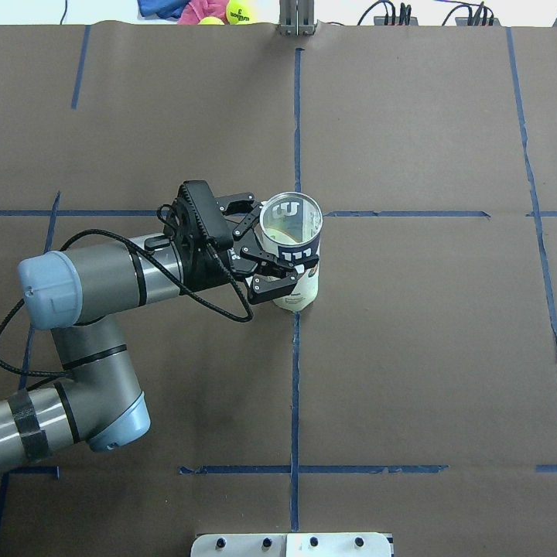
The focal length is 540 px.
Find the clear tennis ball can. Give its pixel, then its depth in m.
(291, 223), 0.736 m
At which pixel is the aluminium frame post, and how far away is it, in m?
(296, 17), 0.990 m
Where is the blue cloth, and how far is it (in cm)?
(170, 8), 116.8 cm
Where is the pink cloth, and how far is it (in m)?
(195, 11), 1.159 m
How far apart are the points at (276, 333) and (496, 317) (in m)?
0.34
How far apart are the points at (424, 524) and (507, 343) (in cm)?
28.9
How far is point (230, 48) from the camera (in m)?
1.02
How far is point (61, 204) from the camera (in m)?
0.90
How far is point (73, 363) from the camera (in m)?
0.62
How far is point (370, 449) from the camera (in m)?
0.77
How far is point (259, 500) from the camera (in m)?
0.74
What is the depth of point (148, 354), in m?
0.82
